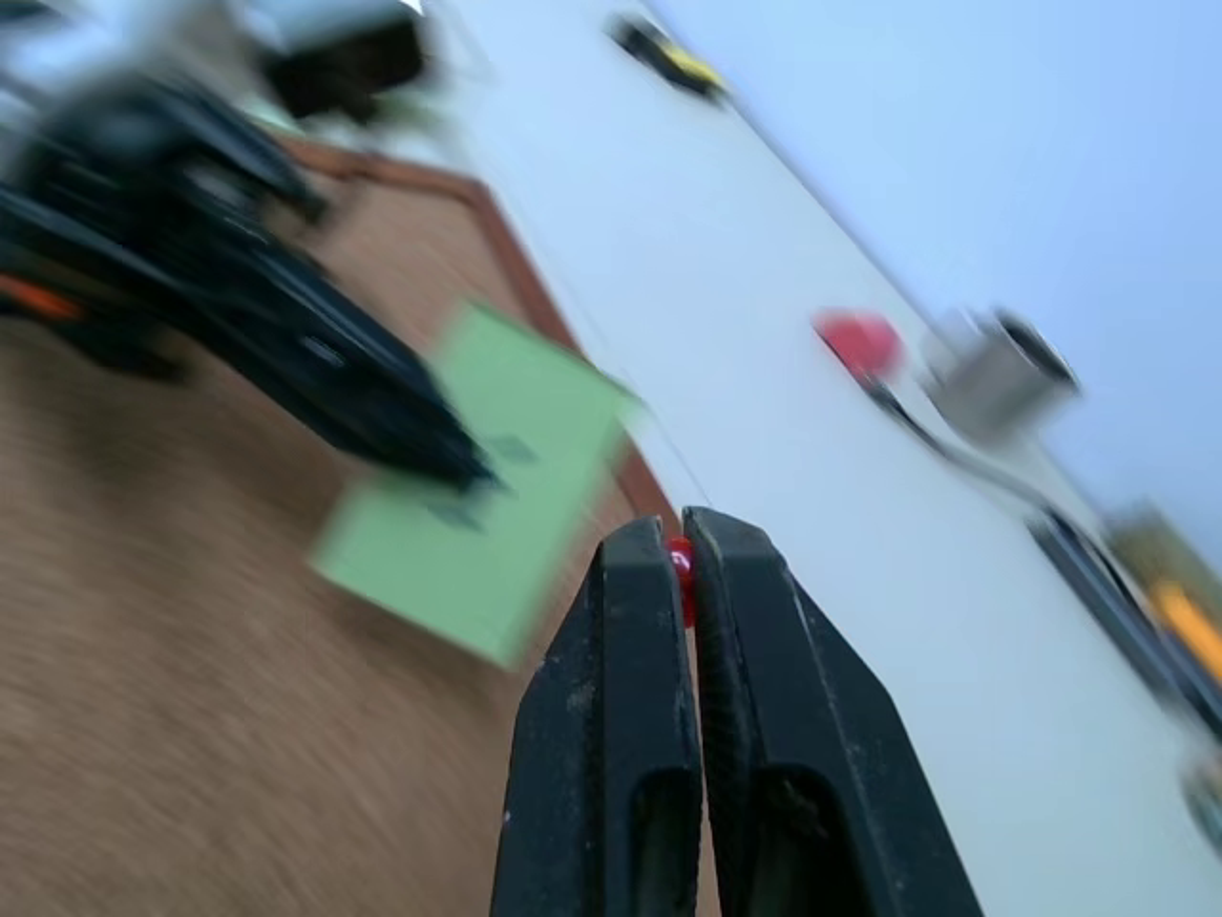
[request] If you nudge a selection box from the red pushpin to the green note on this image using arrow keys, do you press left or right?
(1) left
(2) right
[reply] 1
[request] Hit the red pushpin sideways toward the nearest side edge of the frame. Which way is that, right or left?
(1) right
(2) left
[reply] 1
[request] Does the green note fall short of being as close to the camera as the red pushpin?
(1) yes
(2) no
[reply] 2
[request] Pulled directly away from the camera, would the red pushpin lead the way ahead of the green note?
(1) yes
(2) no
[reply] 1
